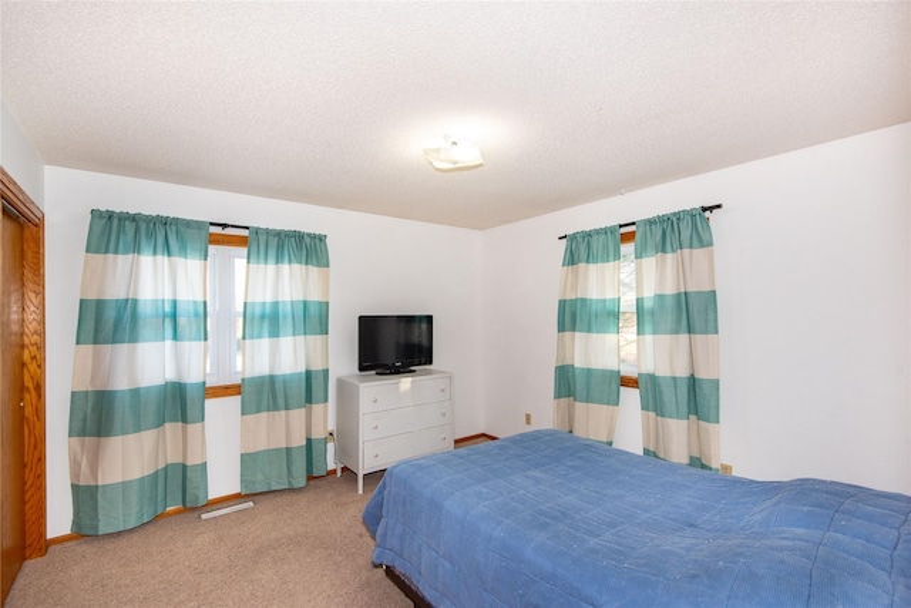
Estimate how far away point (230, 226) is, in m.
3.38
